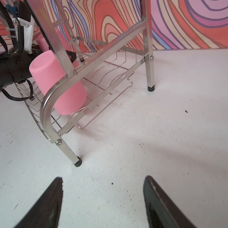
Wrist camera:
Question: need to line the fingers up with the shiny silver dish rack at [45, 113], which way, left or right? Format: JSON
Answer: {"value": "left"}

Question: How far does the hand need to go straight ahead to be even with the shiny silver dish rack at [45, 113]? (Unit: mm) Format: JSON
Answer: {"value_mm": 93}

